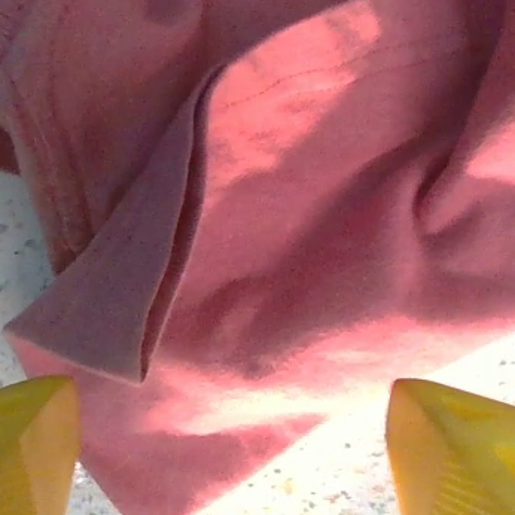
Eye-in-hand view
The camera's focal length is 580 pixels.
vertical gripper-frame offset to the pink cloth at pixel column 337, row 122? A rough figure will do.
Up 19 mm

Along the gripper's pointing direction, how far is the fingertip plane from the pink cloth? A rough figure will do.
About 84 mm

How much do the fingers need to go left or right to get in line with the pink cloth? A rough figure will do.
Right 28 mm

